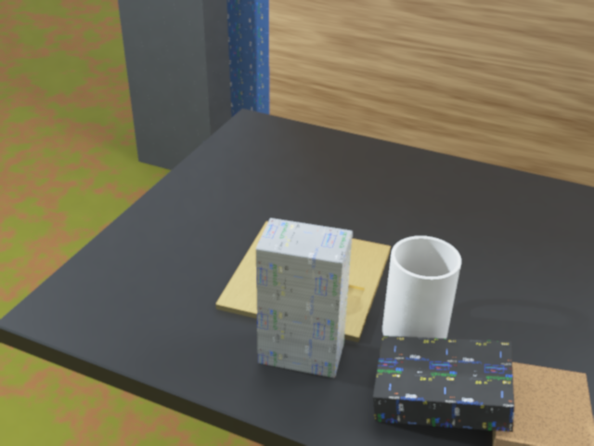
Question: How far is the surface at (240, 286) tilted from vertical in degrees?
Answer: 90°

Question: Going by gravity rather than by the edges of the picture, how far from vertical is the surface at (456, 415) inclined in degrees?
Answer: 0°

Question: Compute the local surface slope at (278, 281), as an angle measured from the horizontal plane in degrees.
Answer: 90°

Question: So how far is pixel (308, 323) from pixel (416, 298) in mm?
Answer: 115 mm

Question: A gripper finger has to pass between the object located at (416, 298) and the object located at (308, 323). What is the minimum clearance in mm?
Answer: 48 mm

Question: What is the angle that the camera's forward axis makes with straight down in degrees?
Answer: 54°

